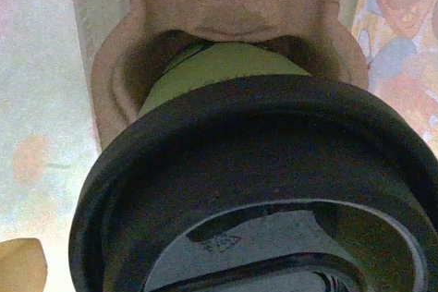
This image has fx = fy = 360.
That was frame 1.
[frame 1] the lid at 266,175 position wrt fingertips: right: 8 millimetres, up: 35 millimetres, back: 14 millimetres
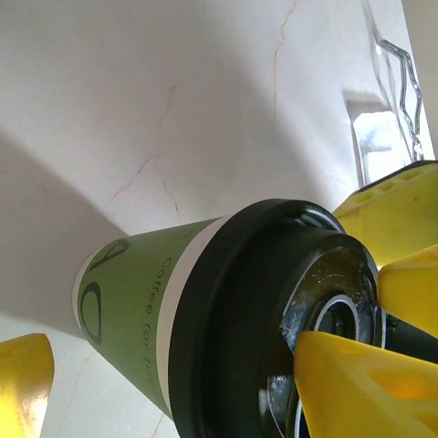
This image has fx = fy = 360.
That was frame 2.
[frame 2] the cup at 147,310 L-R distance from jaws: left: 8 millimetres
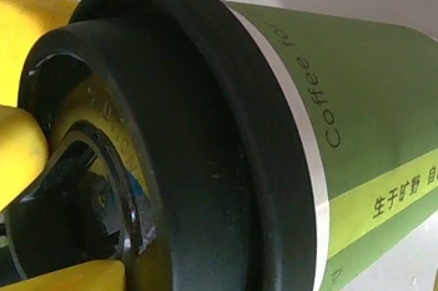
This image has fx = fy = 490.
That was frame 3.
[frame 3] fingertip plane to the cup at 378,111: 19 millimetres
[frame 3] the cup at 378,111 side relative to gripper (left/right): right
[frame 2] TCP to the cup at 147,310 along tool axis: 20 millimetres
